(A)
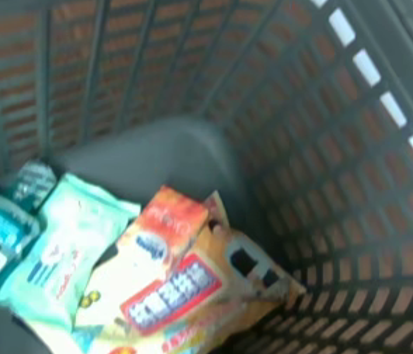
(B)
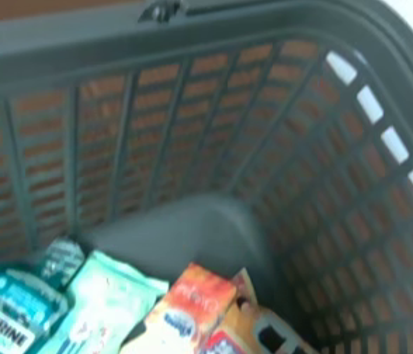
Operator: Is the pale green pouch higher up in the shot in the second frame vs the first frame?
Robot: no
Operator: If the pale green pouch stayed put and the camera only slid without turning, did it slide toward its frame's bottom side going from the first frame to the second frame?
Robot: no
